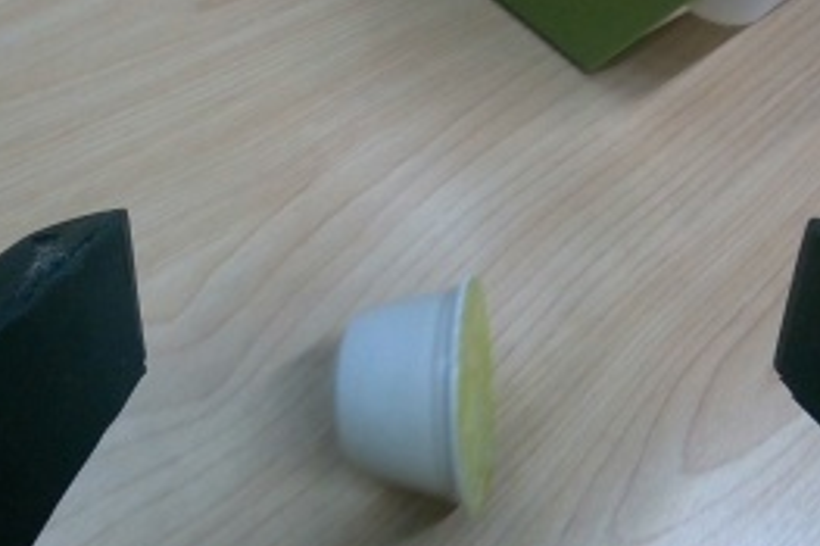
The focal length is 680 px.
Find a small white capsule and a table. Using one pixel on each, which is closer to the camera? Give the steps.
Small white capsule: pixel (422, 394), depth: about 13.6 cm
Table: pixel (48, 32), depth: about 24.4 cm
Compare the depths: 13.6 < 24.4
Answer: small white capsule
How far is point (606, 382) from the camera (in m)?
0.185
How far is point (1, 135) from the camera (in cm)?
21.7
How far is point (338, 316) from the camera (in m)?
0.191
